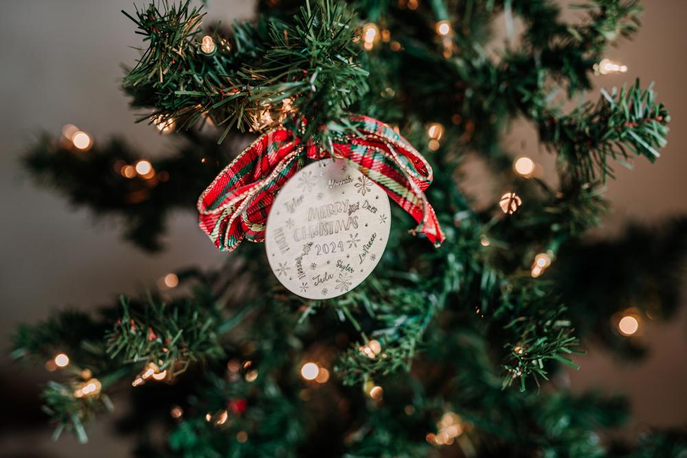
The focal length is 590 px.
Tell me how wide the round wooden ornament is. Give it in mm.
81 mm
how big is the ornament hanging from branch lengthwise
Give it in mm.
137 mm
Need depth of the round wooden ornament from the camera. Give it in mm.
343 mm
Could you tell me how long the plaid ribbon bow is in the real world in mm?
137 mm
